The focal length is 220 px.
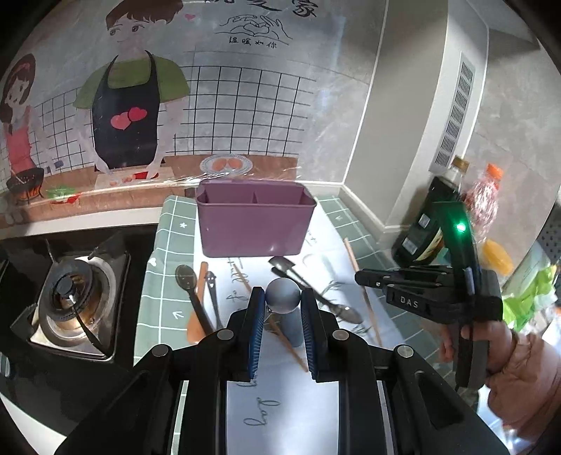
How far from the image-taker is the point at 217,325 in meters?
0.27

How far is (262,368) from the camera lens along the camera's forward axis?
229 millimetres

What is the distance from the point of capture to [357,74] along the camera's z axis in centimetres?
37.6

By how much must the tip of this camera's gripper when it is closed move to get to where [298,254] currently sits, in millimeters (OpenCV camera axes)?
(31, 0, 274)

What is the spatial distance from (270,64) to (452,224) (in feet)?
1.37

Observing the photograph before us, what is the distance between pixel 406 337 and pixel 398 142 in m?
0.37

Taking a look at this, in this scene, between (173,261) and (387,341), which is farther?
(173,261)

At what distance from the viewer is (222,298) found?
0.995 feet

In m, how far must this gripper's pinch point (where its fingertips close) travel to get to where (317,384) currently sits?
0.18

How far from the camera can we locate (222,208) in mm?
302

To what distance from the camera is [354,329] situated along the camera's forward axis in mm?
295

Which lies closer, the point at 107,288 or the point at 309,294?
the point at 309,294

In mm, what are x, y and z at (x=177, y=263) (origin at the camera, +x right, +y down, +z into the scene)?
(-174, 45, 330)

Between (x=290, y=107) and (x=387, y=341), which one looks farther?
(x=290, y=107)

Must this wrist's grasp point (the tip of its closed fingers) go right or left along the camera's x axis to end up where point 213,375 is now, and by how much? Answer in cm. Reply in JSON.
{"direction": "left", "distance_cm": 2.2}

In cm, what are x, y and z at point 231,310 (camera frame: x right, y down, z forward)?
(-7.2, 10.6, 29.1)

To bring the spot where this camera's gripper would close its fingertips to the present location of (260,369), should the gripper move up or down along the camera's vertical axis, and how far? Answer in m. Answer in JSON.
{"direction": "down", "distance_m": 0.128}

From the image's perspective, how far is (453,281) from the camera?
0.544 ft

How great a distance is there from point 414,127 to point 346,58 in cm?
22.2

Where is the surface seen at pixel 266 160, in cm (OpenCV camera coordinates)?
(-3.4, -17.5, 47.6)

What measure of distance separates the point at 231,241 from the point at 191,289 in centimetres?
10.0

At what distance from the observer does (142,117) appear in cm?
31.9

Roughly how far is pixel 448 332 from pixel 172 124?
54.7cm

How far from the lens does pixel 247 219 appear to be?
325mm

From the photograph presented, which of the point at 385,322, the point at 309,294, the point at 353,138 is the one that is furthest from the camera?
the point at 353,138

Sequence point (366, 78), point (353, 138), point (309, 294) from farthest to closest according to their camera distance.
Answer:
point (353, 138) → point (366, 78) → point (309, 294)

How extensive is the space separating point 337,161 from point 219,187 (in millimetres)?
326
